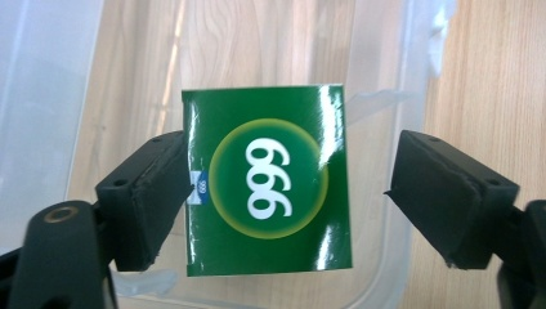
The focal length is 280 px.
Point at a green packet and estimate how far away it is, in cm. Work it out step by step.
Pixel: (268, 227)
Endpoints: (262, 87), (269, 271)
Size in the image = √((269 - 262)² + (271 - 87)²) = 184 px
Physical size ≈ 8.6 cm
Distance = focal length · physical size / size in the image = 280 · 8.6 / 184 = 13.1 cm
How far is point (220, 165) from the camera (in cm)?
13.1
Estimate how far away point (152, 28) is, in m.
0.21
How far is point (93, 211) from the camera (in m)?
0.07
